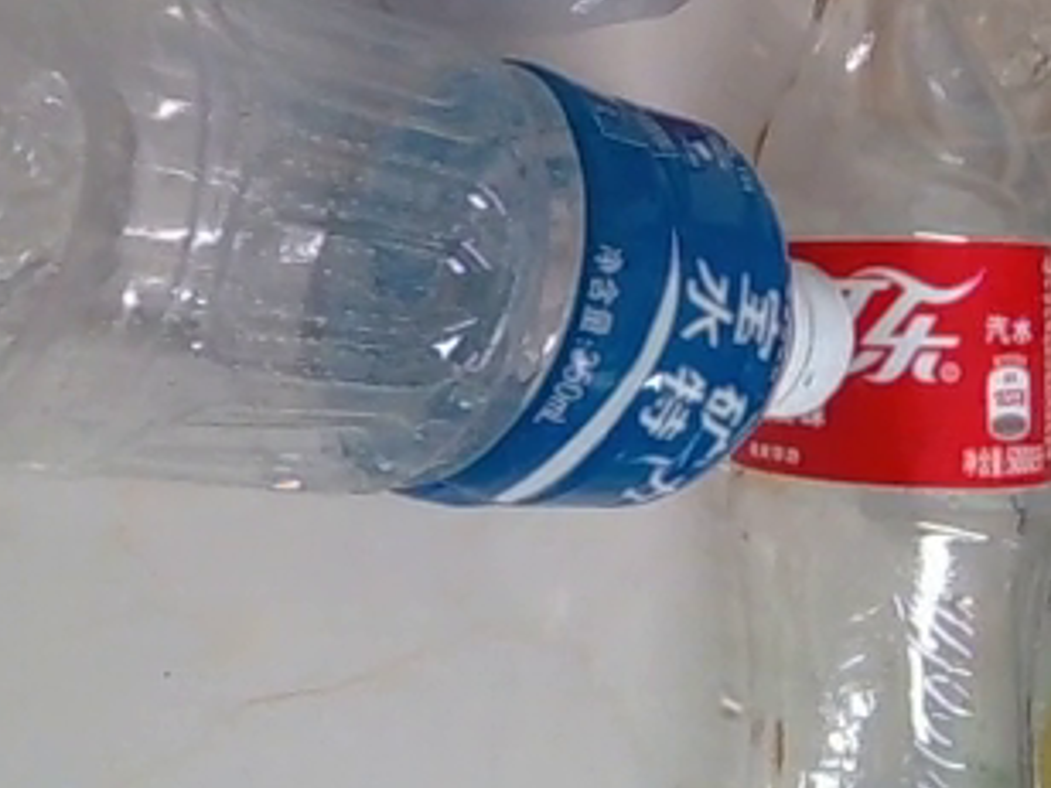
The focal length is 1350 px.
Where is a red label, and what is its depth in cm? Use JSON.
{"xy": [943, 404], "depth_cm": 24.3}
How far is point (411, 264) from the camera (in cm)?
16.4
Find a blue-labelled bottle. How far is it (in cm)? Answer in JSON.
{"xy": [247, 233], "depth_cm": 15.0}
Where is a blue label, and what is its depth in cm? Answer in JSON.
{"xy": [663, 376], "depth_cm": 18.6}
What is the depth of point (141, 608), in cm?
20.3
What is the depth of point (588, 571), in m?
0.262
